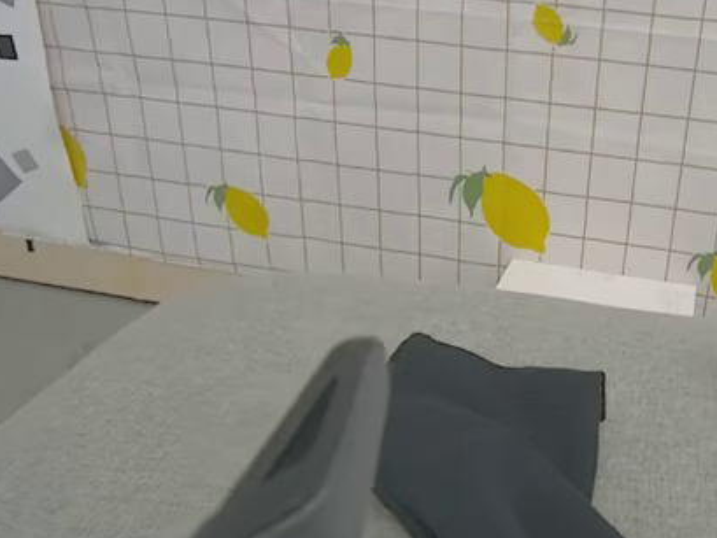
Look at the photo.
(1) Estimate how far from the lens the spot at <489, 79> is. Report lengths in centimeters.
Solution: The spot at <489, 79> sits about 93.4 cm away.
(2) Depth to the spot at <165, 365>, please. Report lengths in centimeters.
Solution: The spot at <165, 365> sits about 44.7 cm away.
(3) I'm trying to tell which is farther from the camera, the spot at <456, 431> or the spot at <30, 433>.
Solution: The spot at <30, 433> is deeper.
